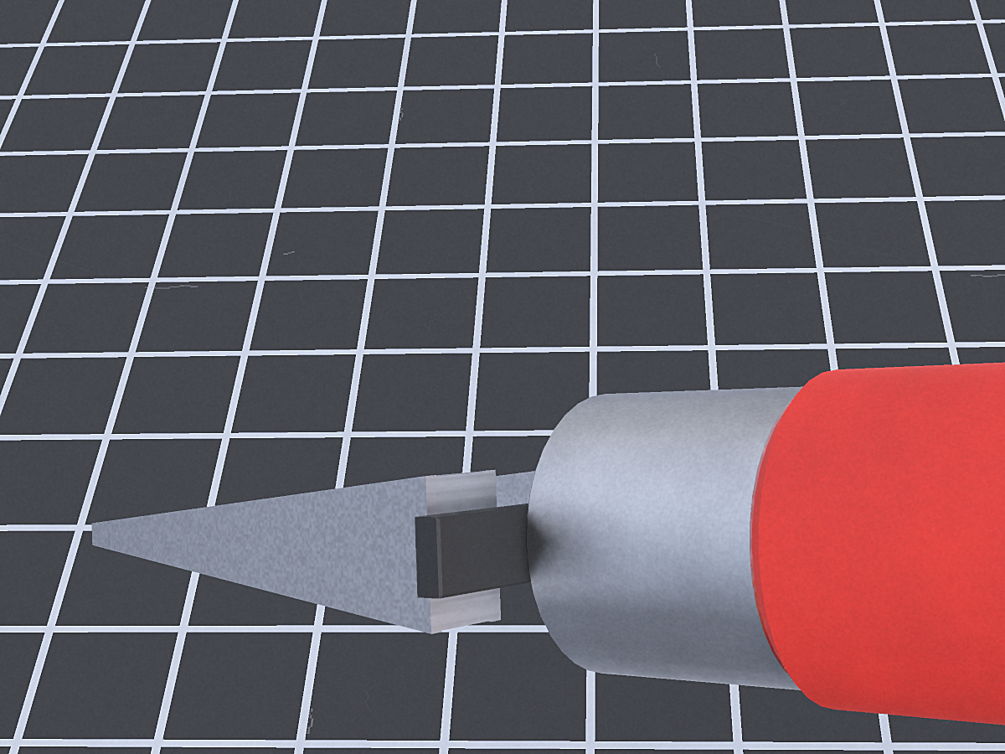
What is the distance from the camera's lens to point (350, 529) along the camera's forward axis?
32.9 cm

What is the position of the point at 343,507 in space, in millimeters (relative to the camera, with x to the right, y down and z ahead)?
(-30, 25, 331)

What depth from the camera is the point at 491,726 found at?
624mm

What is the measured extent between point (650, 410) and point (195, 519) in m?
0.105

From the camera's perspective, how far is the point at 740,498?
0.981 ft

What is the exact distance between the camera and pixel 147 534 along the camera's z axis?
381mm

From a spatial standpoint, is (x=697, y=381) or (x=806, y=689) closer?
(x=806, y=689)

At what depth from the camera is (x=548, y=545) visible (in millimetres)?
323

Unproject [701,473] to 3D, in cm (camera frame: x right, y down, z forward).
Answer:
(3.5, 1.7, 30.6)

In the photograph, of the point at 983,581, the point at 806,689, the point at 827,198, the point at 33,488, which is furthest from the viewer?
the point at 827,198

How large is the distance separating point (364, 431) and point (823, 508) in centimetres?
46.6

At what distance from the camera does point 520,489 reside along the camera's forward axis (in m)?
0.398

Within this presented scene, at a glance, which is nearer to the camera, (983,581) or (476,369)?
(983,581)

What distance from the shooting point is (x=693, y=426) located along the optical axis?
1.032 ft

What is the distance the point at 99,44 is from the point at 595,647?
2.414ft

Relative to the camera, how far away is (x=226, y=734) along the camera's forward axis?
628 millimetres

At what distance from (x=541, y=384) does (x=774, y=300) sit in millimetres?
118

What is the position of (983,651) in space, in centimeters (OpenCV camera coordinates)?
(7.6, 4.3, 27.2)

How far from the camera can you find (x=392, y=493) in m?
0.320

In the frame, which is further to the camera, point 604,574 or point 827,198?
point 827,198

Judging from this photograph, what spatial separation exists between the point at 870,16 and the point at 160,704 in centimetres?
55.8

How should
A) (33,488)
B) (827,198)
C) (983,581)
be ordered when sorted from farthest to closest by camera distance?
(827,198), (33,488), (983,581)

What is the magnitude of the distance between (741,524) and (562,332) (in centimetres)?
48.2
